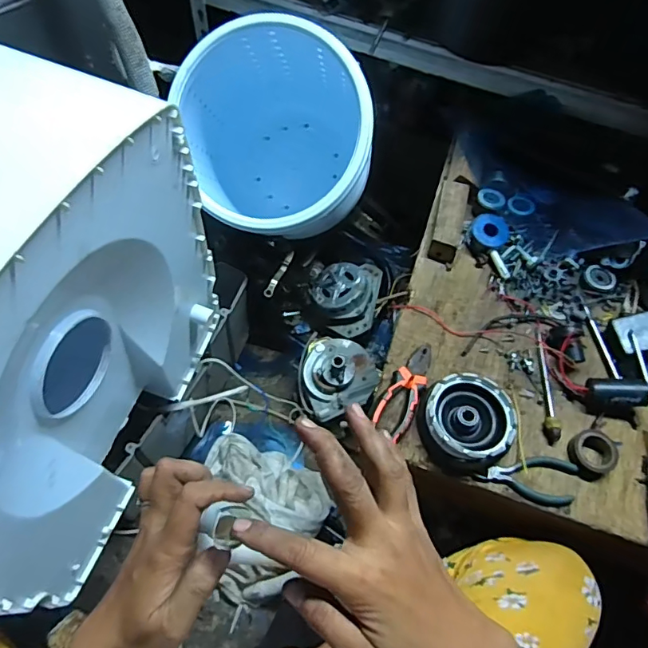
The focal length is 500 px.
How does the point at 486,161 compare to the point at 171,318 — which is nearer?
the point at 171,318

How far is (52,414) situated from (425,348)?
0.426m

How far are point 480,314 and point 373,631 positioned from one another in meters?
0.486

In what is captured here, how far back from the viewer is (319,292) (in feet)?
3.219

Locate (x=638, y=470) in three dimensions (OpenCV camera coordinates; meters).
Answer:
(0.369, 0.172, 0.585)

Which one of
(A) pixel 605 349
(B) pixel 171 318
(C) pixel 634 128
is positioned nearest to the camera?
(B) pixel 171 318

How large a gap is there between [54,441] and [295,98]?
765mm

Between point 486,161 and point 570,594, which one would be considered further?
point 486,161

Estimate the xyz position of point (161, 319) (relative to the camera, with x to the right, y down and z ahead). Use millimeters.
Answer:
(-186, -5, 571)

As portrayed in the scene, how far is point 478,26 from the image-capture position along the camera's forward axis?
0.780 m

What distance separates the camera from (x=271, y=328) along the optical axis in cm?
95.0

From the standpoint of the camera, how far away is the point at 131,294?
50.8cm

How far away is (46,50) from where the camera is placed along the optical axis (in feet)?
2.356

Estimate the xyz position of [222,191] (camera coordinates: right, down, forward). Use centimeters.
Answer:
(-20.5, -26.7, 100.3)

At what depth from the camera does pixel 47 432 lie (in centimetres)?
46.8

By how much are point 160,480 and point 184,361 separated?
36.0 centimetres

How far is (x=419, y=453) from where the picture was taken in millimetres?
582

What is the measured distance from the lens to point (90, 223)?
373 mm

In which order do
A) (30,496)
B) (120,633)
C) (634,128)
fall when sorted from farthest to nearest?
(634,128) → (30,496) → (120,633)

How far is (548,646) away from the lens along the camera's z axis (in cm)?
50.8

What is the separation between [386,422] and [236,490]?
0.302 meters

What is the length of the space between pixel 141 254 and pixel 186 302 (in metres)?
0.133

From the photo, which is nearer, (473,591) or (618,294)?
(473,591)
